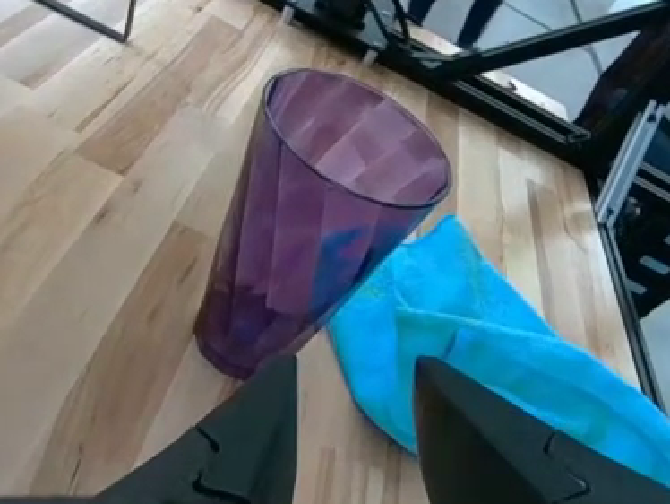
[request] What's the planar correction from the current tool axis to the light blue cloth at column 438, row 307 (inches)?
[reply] 3.3 in to the right, 4.3 in down
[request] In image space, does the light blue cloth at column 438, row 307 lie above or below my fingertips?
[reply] above
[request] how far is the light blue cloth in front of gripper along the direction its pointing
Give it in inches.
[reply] 12.0 in
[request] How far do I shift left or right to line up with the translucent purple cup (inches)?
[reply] 0.7 in to the left
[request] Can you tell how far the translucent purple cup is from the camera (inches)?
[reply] 9.9 in
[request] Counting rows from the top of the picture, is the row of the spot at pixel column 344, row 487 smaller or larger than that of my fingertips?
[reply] larger
